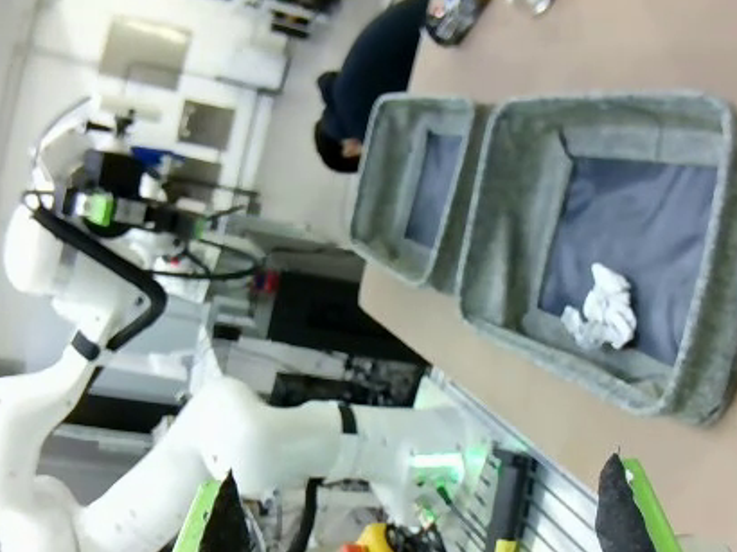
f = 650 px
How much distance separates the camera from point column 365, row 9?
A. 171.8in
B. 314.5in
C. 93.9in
A.
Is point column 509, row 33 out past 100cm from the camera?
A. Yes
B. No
B.
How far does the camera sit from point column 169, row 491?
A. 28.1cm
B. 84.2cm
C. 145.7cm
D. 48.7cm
B.
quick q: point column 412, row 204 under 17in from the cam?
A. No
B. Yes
A.
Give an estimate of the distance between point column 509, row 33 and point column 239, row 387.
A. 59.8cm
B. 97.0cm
A.
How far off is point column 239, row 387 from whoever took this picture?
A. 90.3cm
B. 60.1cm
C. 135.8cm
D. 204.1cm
A.
